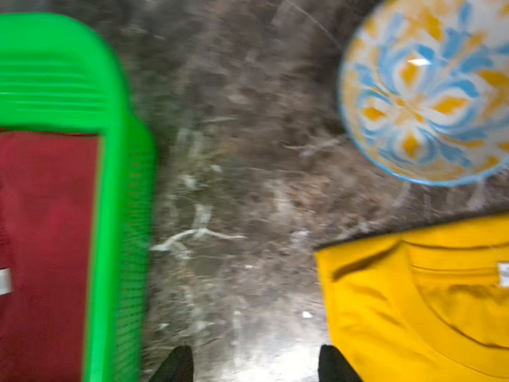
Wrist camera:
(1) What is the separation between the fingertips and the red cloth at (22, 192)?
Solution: The distance from the fingertips to the red cloth at (22, 192) is 30.4 cm.
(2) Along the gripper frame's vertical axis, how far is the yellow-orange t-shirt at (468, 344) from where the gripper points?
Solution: For the arm to point straight at the yellow-orange t-shirt at (468, 344), its up/down shift in the gripper's own frame is 8.2 cm down.
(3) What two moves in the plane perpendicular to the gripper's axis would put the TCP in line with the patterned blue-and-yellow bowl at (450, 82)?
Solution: In gripper coordinates, pointing the fingers straight at the patterned blue-and-yellow bowl at (450, 82) calls for a shift of 15.4 cm to the right and 9.3 cm up.
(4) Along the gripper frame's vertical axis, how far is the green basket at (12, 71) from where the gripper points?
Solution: For the arm to point straight at the green basket at (12, 71), its up/down shift in the gripper frame is 10.1 cm up.
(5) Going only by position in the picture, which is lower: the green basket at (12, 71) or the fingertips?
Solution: In the picture, the fingertips appear lower than the green basket at (12, 71).
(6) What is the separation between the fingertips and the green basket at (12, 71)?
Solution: The distance from the fingertips to the green basket at (12, 71) is 27.3 cm.
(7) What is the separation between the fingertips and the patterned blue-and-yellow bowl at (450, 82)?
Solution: The distance from the fingertips to the patterned blue-and-yellow bowl at (450, 82) is 23.5 cm.
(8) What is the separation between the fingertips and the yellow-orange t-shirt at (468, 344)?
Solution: The distance from the fingertips to the yellow-orange t-shirt at (468, 344) is 20.2 cm.
